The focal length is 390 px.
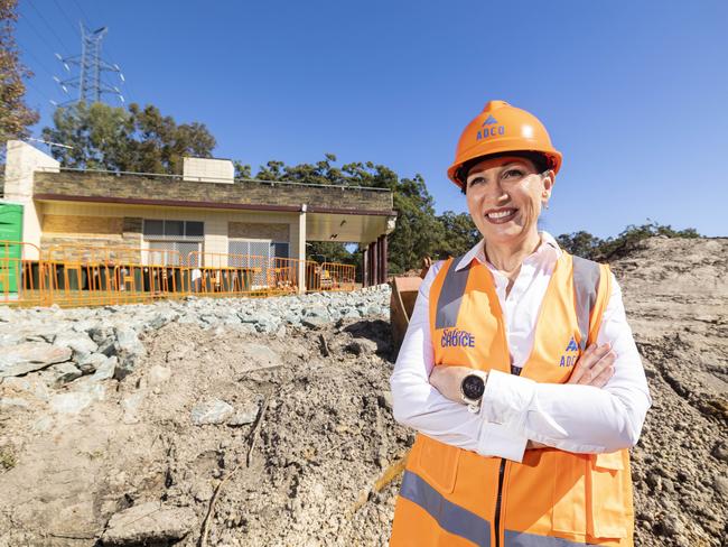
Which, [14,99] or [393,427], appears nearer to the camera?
[393,427]

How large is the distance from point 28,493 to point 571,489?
402 centimetres

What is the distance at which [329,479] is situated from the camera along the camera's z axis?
119 inches

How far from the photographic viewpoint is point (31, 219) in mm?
14930

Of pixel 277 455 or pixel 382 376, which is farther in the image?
pixel 382 376

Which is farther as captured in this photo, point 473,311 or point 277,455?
point 277,455

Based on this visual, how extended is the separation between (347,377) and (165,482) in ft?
6.35

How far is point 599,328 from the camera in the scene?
1367 mm

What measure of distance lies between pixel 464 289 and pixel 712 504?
2494 mm

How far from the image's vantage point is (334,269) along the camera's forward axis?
21.7 metres

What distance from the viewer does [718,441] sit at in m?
2.97

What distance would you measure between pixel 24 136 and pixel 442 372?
21.0 metres

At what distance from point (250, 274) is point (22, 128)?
9865mm

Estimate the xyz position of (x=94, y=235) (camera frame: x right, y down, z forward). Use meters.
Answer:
(-10.92, -1.52, 15.70)

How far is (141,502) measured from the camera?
3.11 m

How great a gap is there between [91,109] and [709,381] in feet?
151

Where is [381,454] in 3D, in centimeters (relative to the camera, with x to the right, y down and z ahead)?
(14, 151, 323)

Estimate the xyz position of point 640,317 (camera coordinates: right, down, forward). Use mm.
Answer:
(3673, 589, 5152)

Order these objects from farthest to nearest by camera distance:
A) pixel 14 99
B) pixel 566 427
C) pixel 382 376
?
pixel 14 99
pixel 382 376
pixel 566 427

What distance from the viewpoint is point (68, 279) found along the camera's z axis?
1108 cm

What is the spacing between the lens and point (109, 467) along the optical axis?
3455mm

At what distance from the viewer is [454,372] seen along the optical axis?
138 cm

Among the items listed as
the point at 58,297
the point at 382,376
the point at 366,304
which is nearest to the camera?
the point at 382,376
